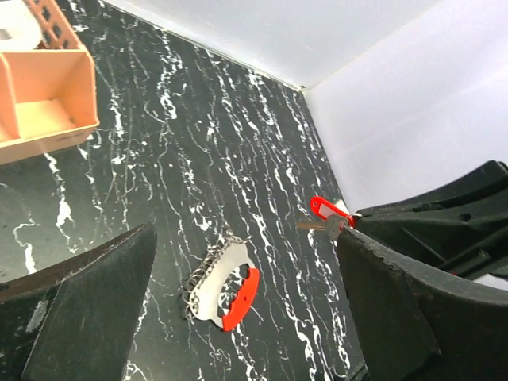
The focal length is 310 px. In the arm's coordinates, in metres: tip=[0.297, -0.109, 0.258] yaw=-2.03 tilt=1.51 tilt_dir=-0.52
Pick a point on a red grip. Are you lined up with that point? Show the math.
Red grip: pixel (244, 299)
Spot straight below the gripper: (59, 316)
Error right in the picture ≈ 0.234 m
Error up in the picture ≈ 0.064 m
Picture right, in the arm's axes = (cos(yaw), sin(yaw)) = (cos(-2.03), sin(-2.03)) = (-0.443, -0.896)
Picture up, in the arm's axes = (-sin(yaw), cos(yaw)) = (0.896, -0.443)
Move = error right × picture right + error up × picture up = 0.234 × (-0.443, -0.896) + 0.064 × (0.896, -0.443) = (-0.046, -0.238) m
New position = tip + move = (0.297, -0.109) + (-0.046, -0.238) = (0.251, -0.347) m
Length of the move = √((-0.046)² + (-0.238)²) = 0.242 m
Lined up (within 0.02 m)? 0.242 ≥ 0.02, so no
